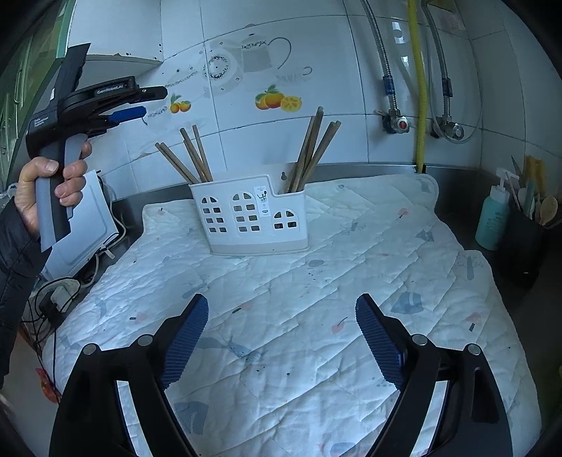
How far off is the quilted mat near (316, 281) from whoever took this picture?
About 0.302 meters.
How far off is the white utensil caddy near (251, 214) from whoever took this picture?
About 0.349 meters.
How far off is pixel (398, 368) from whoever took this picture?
About 0.060 meters.
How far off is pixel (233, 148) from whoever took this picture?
About 0.467 meters.
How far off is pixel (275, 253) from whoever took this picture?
About 0.378 meters.
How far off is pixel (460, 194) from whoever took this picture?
About 0.383 meters.
